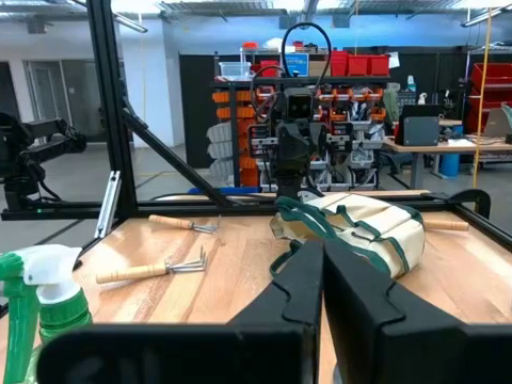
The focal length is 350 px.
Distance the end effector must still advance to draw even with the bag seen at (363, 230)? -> 33.5 cm
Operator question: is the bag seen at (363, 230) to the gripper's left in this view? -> no
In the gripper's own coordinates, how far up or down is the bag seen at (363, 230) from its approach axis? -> 16.1 cm down
